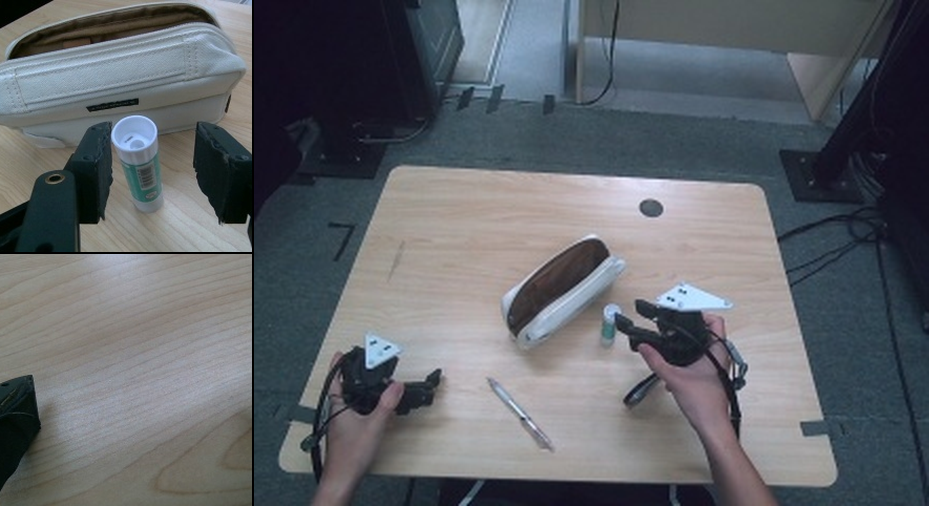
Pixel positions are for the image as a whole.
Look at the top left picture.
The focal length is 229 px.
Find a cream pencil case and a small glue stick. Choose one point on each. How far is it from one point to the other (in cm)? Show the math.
Cream pencil case: at (112, 79), depth ≈ 15.4 cm
Small glue stick: at (140, 163), depth ≈ 12.6 cm
Difference across the image ≈ 5.5 cm
Depth difference = 15.4 − 12.6 = 2.8 cm
Straight-line distance = √(difference across the image² + depth difference²) = √(5.5² + 2.8²) = 6.2 cm
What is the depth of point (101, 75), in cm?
15.3
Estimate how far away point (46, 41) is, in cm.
21.1
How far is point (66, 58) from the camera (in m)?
0.150
